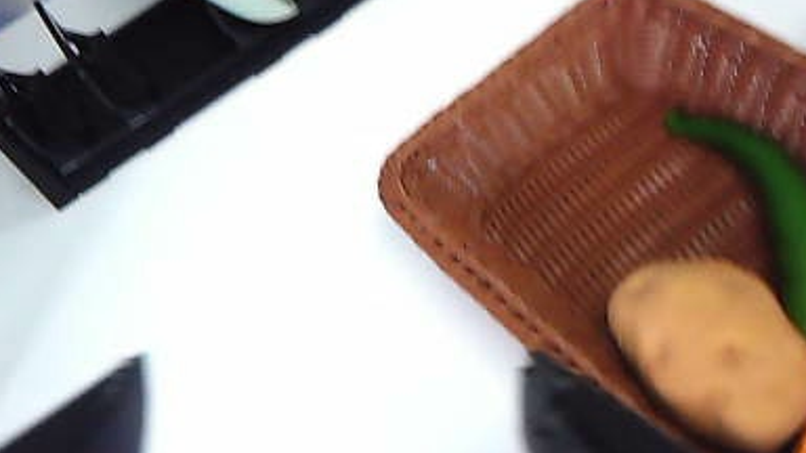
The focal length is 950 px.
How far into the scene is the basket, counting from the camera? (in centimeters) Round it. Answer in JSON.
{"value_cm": 54}

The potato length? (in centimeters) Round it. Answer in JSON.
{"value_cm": 9}

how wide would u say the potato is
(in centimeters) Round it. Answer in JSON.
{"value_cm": 7}

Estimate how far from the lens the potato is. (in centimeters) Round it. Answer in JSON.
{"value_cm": 38}

